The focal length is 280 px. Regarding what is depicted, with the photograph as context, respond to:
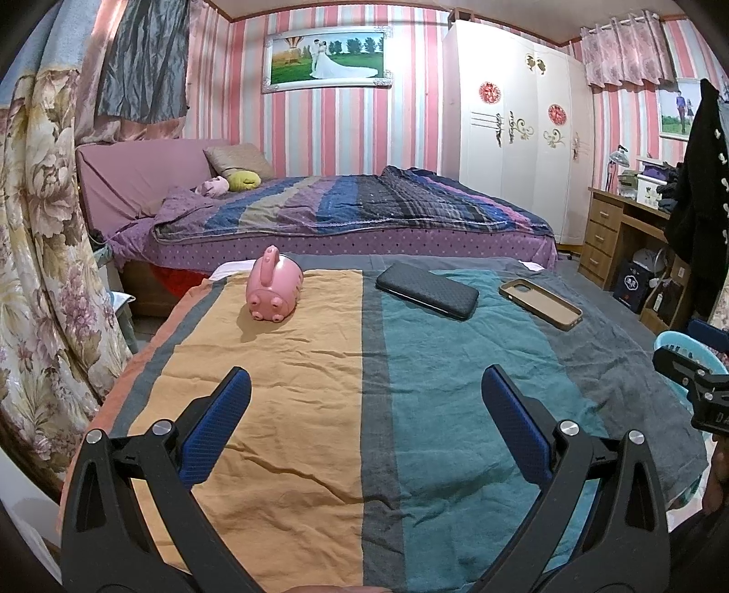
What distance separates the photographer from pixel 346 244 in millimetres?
961

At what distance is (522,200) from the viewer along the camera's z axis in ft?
7.172

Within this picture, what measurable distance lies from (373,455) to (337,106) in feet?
9.731

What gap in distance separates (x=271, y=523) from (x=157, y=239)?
1210mm

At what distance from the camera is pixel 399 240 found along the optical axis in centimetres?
95.6

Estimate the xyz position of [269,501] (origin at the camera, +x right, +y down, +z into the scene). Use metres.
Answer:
(-0.067, 0.150, 0.149)

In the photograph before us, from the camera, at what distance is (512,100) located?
1.796 m

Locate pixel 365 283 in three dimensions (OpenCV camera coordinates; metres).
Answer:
(0.001, -0.010, 0.449)

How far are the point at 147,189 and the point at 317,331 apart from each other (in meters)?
1.787

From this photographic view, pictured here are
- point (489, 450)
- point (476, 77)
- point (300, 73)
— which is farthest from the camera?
point (300, 73)

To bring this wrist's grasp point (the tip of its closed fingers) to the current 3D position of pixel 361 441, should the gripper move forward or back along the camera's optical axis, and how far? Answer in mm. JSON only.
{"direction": "forward", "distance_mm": 77}

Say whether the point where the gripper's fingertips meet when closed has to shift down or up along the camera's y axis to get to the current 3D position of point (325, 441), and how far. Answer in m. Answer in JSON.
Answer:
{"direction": "down", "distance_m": 0.087}

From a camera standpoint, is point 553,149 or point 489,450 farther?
point 553,149

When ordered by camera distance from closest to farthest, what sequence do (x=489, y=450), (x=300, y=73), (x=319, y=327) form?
(x=489, y=450) → (x=319, y=327) → (x=300, y=73)

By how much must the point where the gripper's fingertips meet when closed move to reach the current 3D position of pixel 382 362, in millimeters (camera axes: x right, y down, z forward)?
(20, 45, 171)

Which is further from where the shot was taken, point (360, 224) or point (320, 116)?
point (320, 116)

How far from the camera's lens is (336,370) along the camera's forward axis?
0.288 meters

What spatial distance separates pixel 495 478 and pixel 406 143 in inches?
115.15

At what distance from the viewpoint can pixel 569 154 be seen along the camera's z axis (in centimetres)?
194.5

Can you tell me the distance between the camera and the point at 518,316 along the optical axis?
0.372 meters

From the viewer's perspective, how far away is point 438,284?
0.431 m

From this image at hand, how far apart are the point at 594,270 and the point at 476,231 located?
1.623 metres

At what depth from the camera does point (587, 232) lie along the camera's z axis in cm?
175.5

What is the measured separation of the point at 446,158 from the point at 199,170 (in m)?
2.268

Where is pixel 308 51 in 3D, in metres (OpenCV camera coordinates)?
(-0.574, -2.451, 2.081)

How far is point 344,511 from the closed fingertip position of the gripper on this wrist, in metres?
0.120

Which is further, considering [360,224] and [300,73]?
[300,73]
